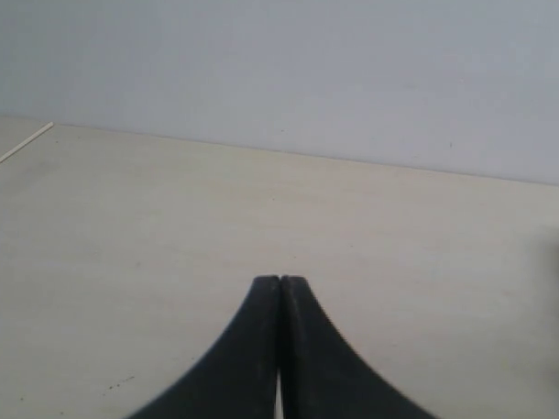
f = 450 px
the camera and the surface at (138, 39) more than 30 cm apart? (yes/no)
yes
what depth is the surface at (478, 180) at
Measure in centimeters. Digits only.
69.5
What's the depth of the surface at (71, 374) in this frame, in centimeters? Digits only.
33.9
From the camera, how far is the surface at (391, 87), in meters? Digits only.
0.639
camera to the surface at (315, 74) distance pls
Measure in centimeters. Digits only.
63.7
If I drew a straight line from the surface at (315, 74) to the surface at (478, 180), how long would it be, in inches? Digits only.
11.8
